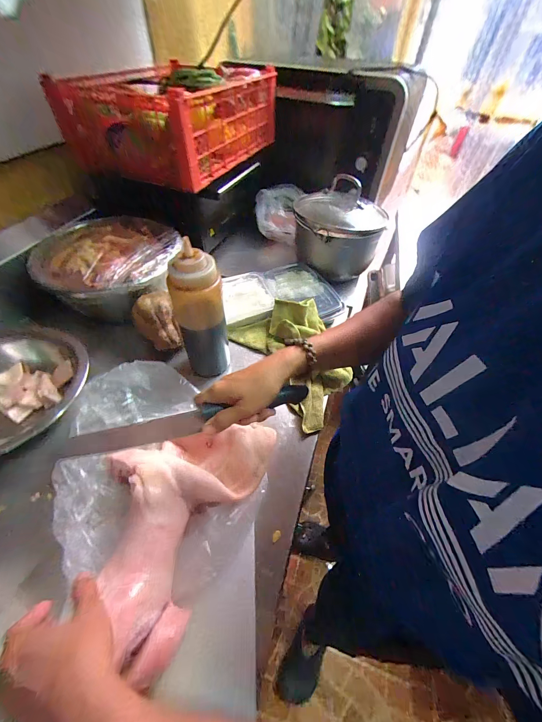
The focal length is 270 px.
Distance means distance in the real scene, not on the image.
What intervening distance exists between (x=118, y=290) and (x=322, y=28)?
64.15 inches

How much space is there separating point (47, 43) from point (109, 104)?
33.4cm

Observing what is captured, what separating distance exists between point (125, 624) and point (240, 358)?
40.0cm

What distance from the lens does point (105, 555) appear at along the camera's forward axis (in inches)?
12.87

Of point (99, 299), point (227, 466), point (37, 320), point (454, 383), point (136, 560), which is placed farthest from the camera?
point (37, 320)

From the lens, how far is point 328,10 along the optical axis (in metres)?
1.184

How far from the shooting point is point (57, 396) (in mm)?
445

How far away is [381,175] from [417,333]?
31.48 inches

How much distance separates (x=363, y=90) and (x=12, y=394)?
3.274ft

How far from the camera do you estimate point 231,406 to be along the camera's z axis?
12.21 inches

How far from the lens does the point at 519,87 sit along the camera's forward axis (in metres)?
0.785

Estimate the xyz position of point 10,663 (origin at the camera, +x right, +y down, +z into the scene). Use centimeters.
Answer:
(-18.3, 21.3, 19.2)

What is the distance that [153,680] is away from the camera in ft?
0.823

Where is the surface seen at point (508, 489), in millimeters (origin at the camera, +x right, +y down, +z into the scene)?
(126, 68, 146)

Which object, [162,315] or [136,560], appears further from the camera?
[162,315]

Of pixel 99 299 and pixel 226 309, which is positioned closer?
pixel 99 299

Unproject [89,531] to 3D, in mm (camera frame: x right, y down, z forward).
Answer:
(-224, 211, 340)

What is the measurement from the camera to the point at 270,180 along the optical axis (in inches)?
36.00

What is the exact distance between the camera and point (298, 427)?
18.19 inches

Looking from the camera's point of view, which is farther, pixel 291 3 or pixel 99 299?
pixel 291 3

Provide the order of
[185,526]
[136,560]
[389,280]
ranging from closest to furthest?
[136,560], [185,526], [389,280]

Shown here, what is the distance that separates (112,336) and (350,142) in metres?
0.858

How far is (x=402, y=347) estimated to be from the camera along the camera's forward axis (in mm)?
232
